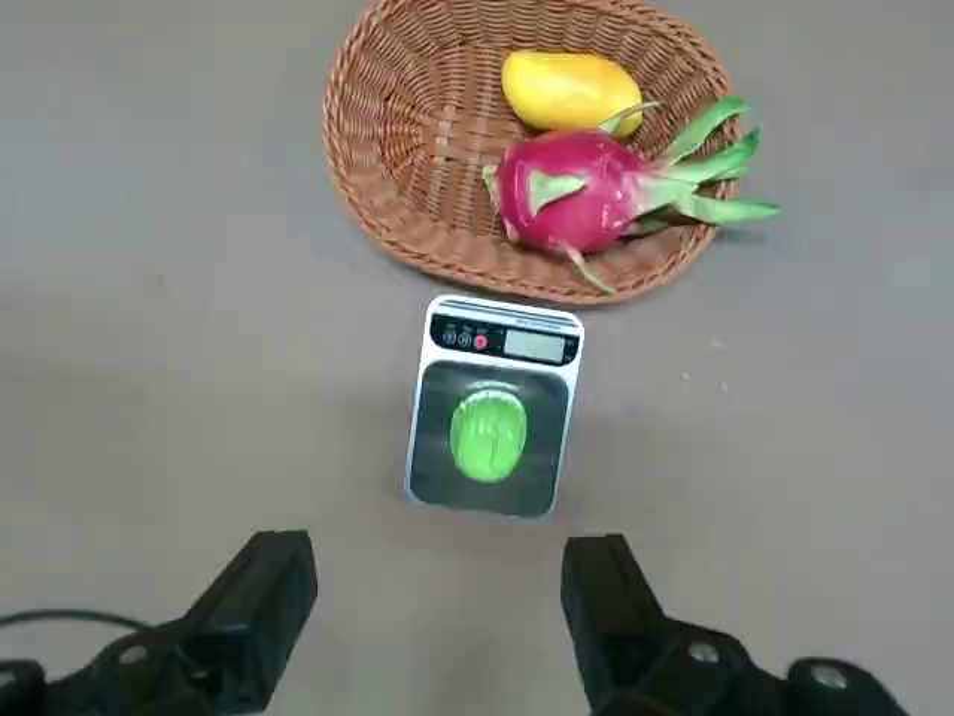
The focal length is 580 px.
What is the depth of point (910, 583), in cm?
58.5
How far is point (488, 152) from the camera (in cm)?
52.3
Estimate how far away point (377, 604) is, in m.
0.599
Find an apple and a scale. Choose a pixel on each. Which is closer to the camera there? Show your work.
Apple: at (488, 431), depth: about 46.8 cm
Scale: at (504, 340), depth: about 53.9 cm
Comparison: 46.8 < 53.9
Closer to the camera: apple
